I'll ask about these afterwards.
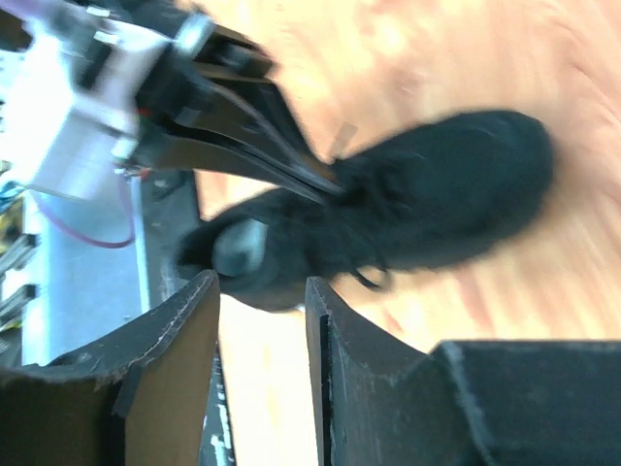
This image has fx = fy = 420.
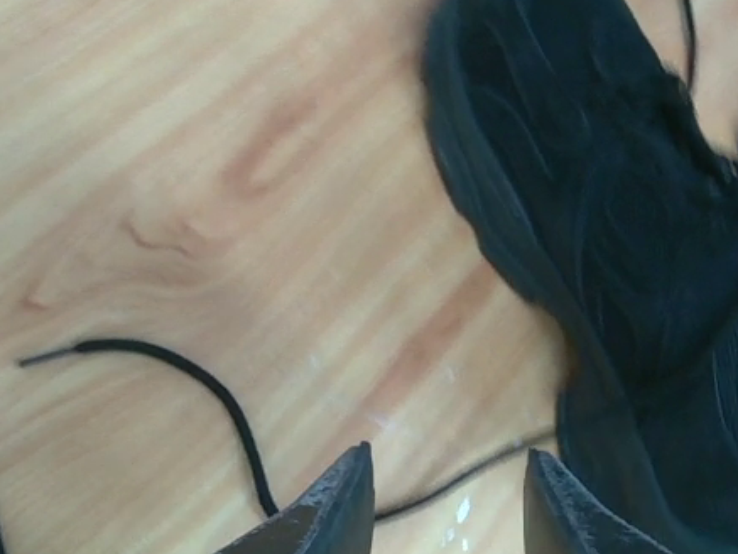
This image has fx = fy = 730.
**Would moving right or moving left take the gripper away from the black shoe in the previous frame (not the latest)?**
Left.

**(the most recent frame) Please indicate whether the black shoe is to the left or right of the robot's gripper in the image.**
Right.

